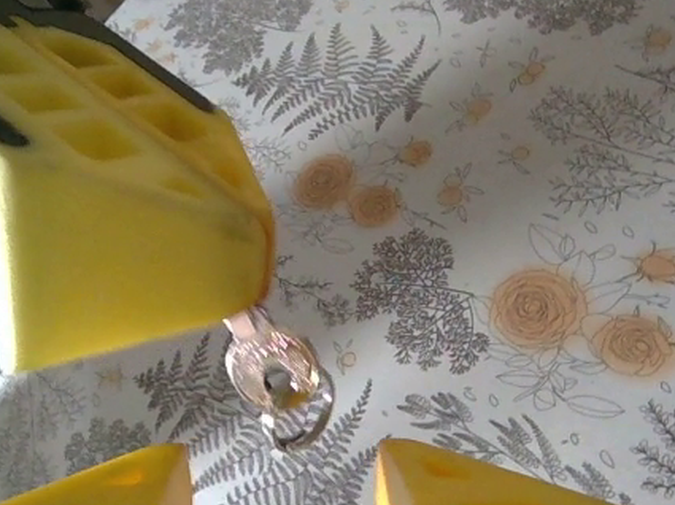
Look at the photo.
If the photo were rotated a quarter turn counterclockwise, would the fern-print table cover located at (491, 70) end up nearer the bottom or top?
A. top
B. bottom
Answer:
A
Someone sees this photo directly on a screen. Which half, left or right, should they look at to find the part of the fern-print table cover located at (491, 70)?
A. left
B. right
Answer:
B
